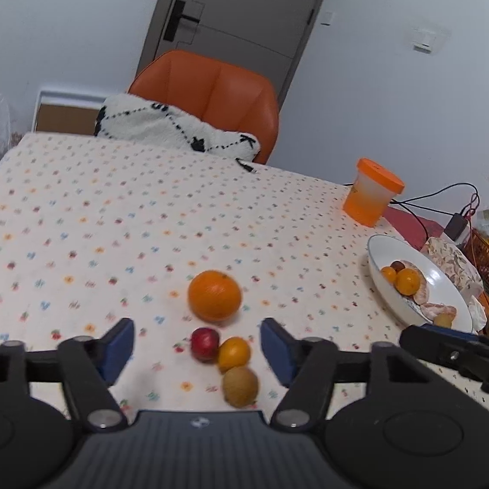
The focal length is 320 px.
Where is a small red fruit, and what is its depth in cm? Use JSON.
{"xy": [204, 343], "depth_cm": 21.4}
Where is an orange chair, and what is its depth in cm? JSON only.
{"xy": [211, 89], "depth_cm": 93.4}
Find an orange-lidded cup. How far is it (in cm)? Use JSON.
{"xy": [371, 203], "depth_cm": 52.5}
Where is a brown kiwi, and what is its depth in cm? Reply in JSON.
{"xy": [240, 386], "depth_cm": 19.5}
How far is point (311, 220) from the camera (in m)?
0.475
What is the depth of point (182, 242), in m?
0.331
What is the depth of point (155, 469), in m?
0.046
